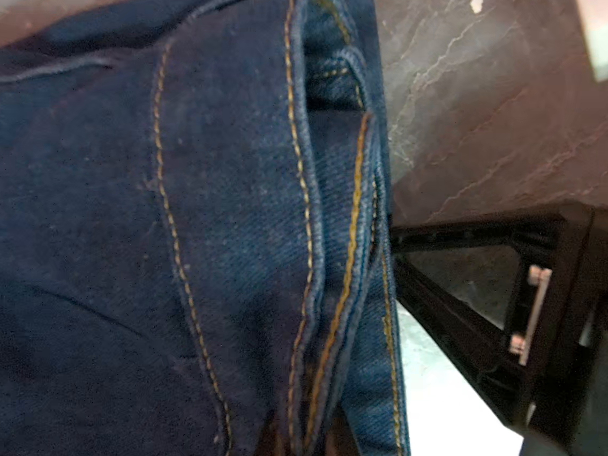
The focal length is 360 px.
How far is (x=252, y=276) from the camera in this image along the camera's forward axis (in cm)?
10.2

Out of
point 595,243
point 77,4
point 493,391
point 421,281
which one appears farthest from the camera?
point 77,4

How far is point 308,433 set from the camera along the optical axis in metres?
0.081

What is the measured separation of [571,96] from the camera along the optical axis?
0.515ft

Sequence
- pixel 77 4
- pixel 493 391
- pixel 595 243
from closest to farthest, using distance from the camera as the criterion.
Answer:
pixel 595 243, pixel 493 391, pixel 77 4

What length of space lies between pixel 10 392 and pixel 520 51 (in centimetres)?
26.7

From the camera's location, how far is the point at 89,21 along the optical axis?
7.21 inches

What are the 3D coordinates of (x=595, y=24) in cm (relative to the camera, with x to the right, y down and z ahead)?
(7.5, -4.9, 9.2)

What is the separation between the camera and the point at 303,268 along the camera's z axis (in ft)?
0.308

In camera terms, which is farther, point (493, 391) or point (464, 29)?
point (464, 29)

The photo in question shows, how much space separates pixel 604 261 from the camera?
91mm

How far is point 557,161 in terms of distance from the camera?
15.8 centimetres

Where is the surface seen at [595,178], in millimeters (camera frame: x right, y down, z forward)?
(126, -20, 155)

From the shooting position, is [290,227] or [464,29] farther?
[464,29]

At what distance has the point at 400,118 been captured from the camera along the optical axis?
167mm

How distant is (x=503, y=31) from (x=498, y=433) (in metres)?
0.167

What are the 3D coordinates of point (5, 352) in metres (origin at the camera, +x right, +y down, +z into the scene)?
(-0.133, 0.052, 0.162)

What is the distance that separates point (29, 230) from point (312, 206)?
0.351ft

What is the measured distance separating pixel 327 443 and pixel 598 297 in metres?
0.075

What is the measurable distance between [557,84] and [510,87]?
19 millimetres

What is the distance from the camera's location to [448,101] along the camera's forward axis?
0.540 feet

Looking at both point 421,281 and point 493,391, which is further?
point 421,281

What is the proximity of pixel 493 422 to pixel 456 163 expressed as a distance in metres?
0.108
